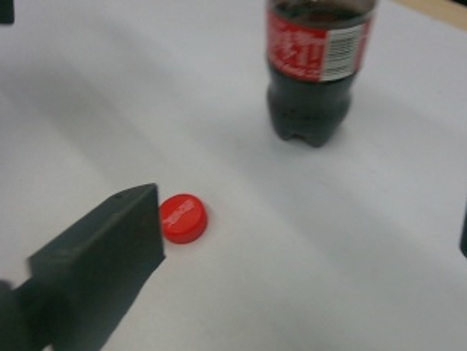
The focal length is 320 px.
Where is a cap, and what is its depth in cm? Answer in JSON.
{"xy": [183, 217], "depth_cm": 18.9}
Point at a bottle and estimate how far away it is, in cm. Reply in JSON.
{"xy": [315, 72], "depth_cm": 18.1}
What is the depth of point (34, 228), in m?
0.20
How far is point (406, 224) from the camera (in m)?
0.20
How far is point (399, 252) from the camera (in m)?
0.19
